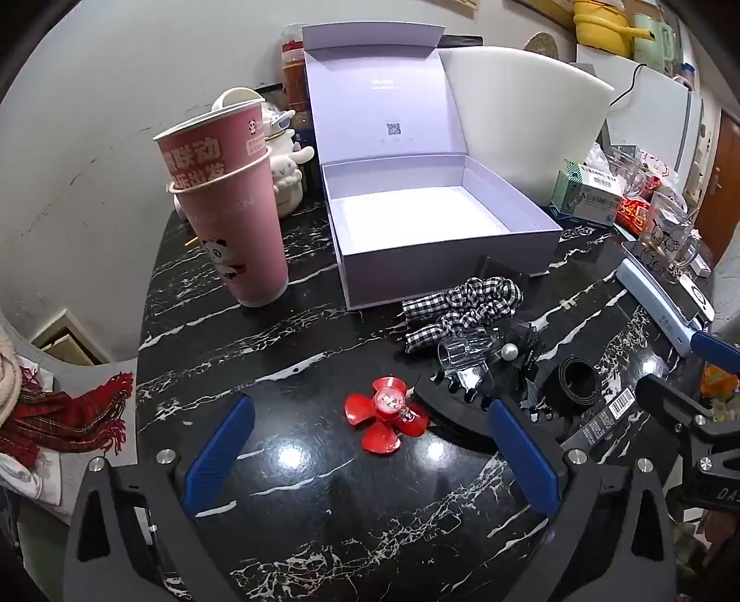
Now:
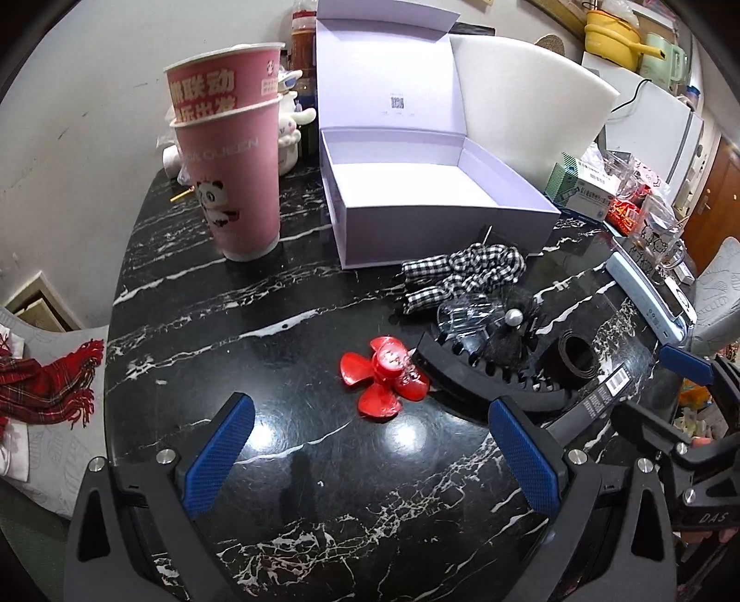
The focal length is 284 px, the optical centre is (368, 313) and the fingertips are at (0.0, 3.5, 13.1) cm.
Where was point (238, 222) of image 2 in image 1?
[245, 273]
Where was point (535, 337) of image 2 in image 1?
[534, 367]
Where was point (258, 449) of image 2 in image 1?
[275, 482]
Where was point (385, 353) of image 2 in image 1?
[383, 396]
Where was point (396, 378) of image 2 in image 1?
[395, 418]
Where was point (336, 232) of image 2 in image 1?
[341, 272]
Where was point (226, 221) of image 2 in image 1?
[234, 274]
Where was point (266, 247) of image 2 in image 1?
[276, 292]
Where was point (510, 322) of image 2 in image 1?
[506, 357]
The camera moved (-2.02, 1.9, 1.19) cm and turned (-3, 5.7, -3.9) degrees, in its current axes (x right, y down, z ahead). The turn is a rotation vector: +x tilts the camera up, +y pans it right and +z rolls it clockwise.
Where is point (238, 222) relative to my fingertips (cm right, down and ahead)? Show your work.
Match in image 1: (245, 273)
Lens distortion: too large to triangulate
Depth by eye ≈ 19.6 cm
Right of the camera ≈ -10.1 cm
Down from the camera ≈ -7.1 cm
From the fingertips = (right, down, depth) - fingertips = (-10.1, -7.1, 19.6) - (0.0, 3.5, 13.1) = (-10.1, -10.6, 6.5) cm
Between the fingers? no
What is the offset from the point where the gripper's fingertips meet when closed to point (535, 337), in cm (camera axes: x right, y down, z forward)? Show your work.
Match in image 1: (534, 367)
Lens distortion: significant, but it mostly cancels in the depth
With the camera's turn undone = (534, 367) rotated by (3, -5.7, 3.9) degrees = (494, 359)
Shift in x = 494 - 535 = -41 px
Pixels from centre = 494 - 368 = 126 px
Depth = (focal length · move right - pixels from centre · move ahead) / shift = (284 · (-2.02) - 126 · 1.19) / (-41) = (-573.68 - 149.94) / (-41) = -723.62 / (-41) = 17.6 cm
Right of the camera ≈ 11.8 cm
Down from the camera ≈ 1.7 cm
From the fingertips = (right, down, depth) - fingertips = (11.8, 1.7, 17.6) - (0.0, 3.5, 13.1) = (11.8, -1.8, 4.5) cm
Between the fingers? no
